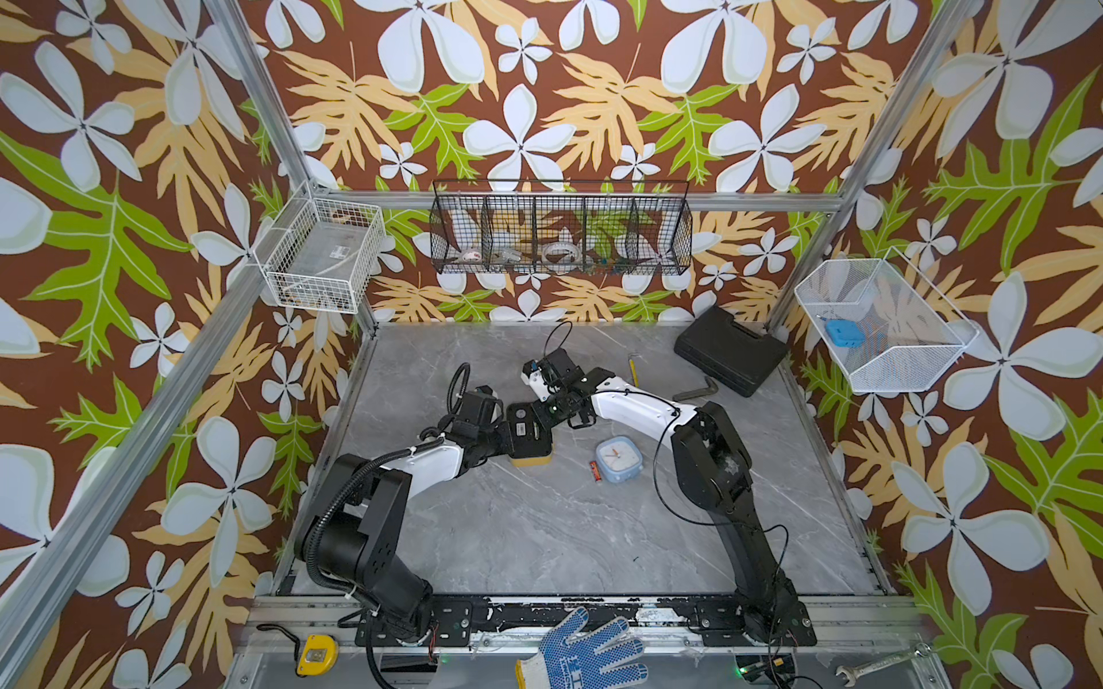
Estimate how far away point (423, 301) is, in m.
1.207
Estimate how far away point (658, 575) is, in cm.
81.2
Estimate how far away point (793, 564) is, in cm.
83.0
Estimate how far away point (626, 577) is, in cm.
81.1
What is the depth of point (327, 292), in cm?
79.0
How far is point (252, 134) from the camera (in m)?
0.775
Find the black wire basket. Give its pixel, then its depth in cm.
(540, 224), 98.4 cm
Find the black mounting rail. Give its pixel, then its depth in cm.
(665, 620), 76.9 cm
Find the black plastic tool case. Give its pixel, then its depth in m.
(743, 357), 1.104 m
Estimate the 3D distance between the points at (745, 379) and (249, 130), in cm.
115.8
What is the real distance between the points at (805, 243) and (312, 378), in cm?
124.1
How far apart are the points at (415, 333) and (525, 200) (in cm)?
52.3
